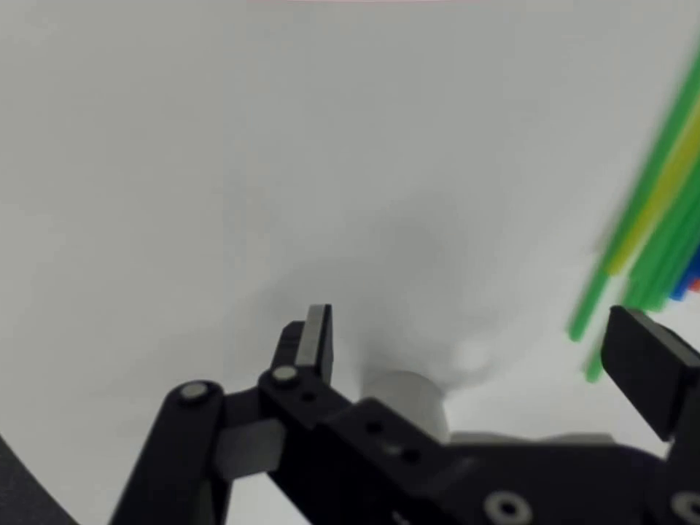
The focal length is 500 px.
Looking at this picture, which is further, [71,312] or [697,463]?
[71,312]

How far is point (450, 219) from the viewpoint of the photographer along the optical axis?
0.308m

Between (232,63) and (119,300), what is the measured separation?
19.6 cm

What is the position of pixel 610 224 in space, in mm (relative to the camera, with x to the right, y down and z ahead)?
(157, -23, 296)

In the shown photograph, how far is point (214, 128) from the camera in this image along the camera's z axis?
0.303 meters

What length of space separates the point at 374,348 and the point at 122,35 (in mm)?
250

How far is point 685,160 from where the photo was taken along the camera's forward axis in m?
0.273

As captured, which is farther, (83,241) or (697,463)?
(83,241)

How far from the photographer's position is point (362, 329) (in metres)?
0.354

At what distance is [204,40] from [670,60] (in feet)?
0.817

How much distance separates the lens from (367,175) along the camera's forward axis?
302 millimetres

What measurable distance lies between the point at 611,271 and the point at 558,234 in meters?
0.043

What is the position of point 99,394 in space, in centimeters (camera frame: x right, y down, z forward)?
(-20.6, 10.9, 42.1)

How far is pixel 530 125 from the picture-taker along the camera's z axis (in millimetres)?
277

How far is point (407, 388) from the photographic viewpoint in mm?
347

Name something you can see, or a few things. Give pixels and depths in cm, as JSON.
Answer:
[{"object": "cup", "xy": [407, 399], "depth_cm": 33.3}]

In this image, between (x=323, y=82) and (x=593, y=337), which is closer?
(x=323, y=82)

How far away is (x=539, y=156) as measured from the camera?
11.17 inches
